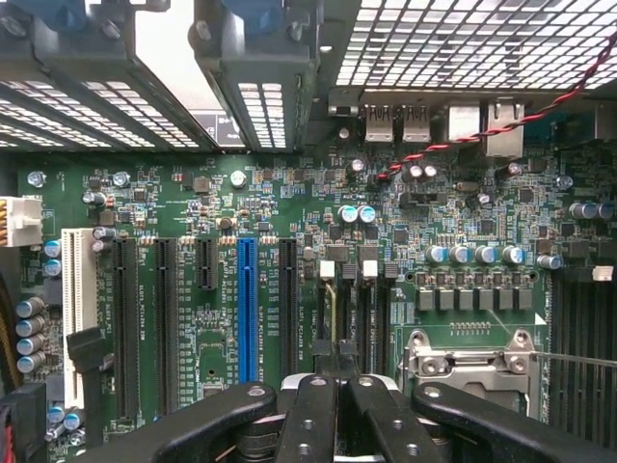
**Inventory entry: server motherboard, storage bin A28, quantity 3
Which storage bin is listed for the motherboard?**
Bin A28

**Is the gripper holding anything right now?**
It doesn't clearly seem to be holding anything; its tips are together in front of the board.

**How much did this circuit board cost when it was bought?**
Can't tell from the photo.

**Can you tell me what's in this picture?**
A black robotic gripper reaches over a green computer motherboard with slots, capacitors and a metal processor socket, inside a metal case.

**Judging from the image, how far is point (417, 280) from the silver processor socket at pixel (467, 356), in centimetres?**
4.6

